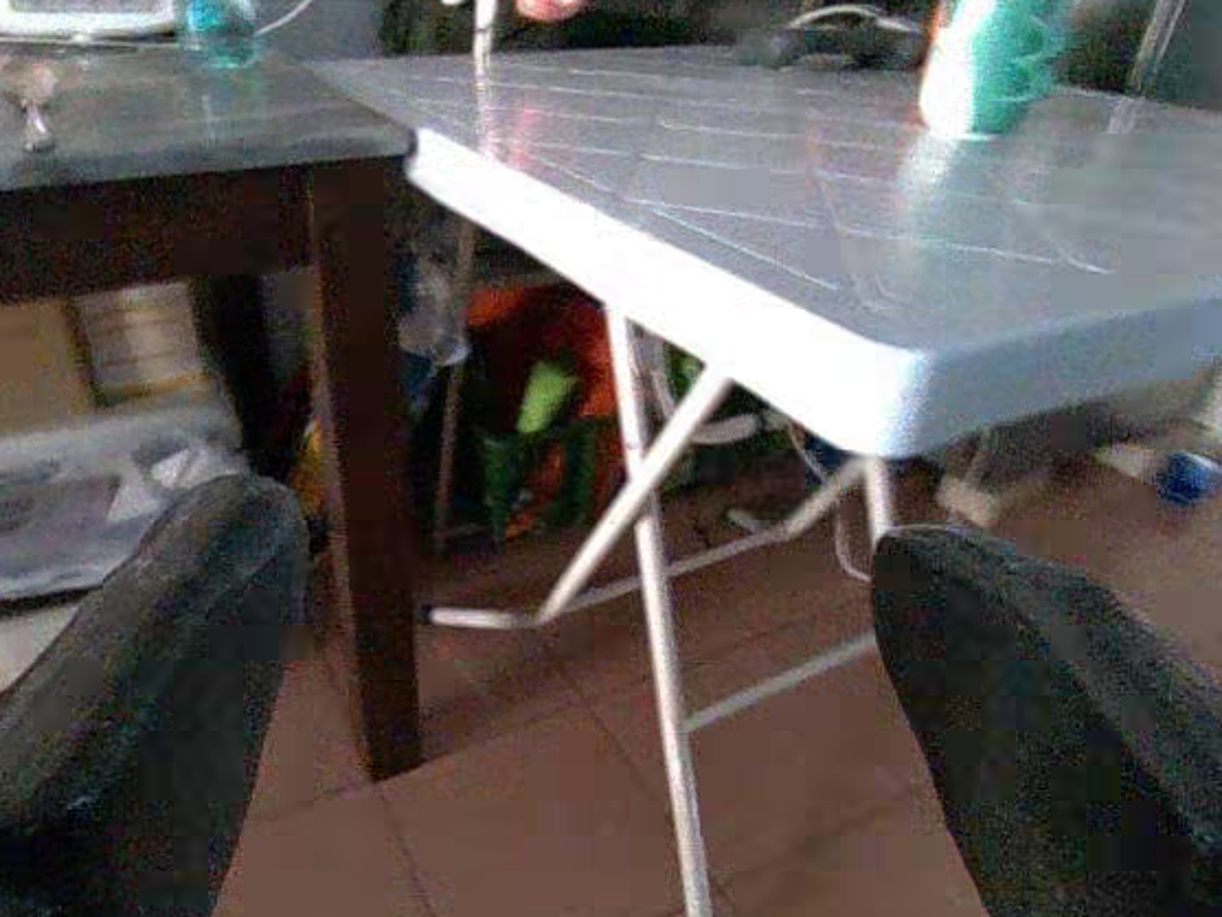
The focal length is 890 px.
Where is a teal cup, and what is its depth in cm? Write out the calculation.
Position in the image: (990, 58)
Opposite edges: (930, 47), (1054, 82)
Size in pixels = √((1054 - 930)² + (82 - 47)²) = 129 px
Actual size ≈ 9.2 cm
Distance = focal length × actual size / size in pixels = 890 × 9.2 / 129 = 63.5 cm
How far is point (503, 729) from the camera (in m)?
1.107
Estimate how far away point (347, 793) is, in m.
1.021
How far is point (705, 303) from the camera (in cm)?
39.8
